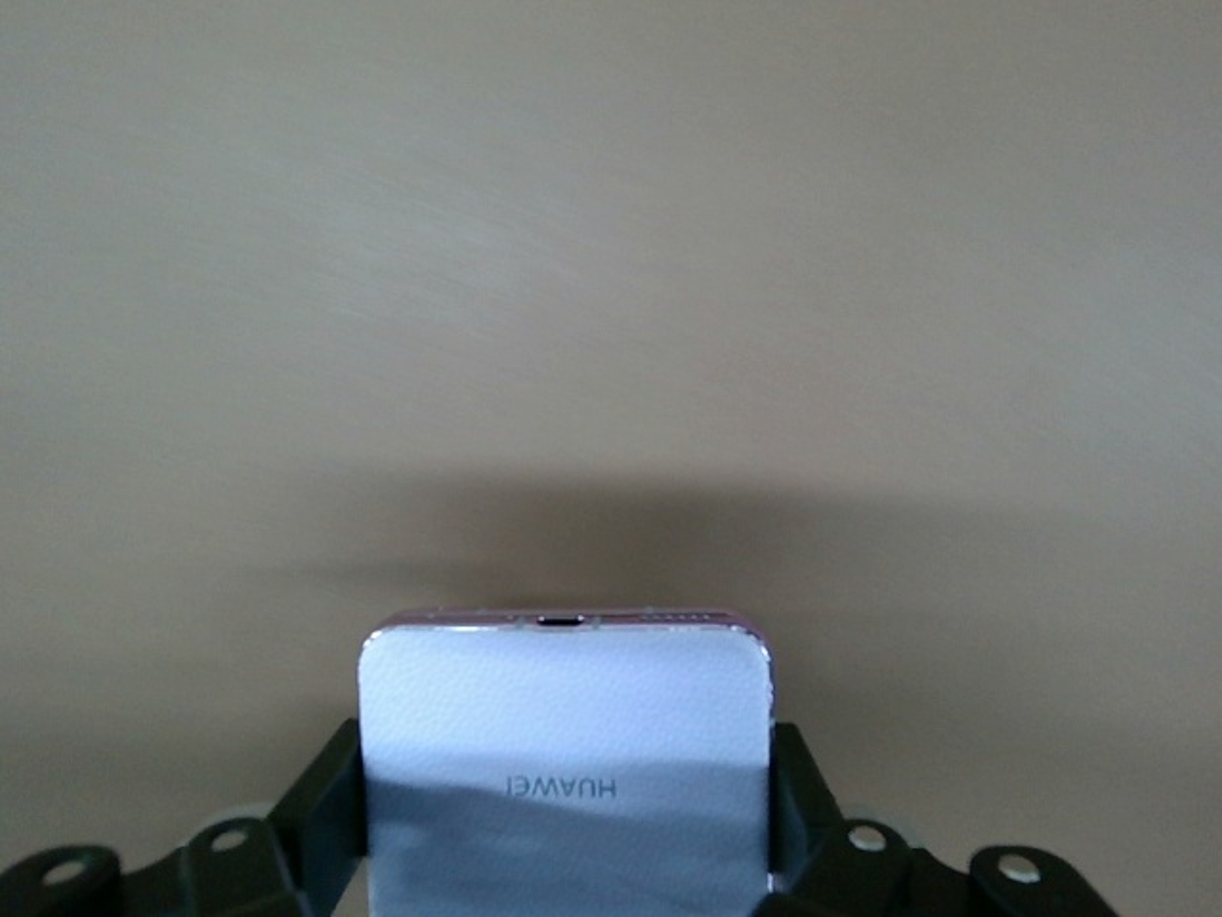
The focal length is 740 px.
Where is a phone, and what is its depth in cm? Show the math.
Position in the image: (566, 763)
Opposite edges: (365, 763), (768, 763)
Size in the image = 768 - 365 = 403 px
Actual size ≈ 7.1 cm
Distance = focal length · actual size / size in the image = 740 · 7.1 / 403 = 13.0 cm
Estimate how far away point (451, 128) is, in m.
0.182
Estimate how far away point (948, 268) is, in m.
0.193
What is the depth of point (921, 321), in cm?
19.5
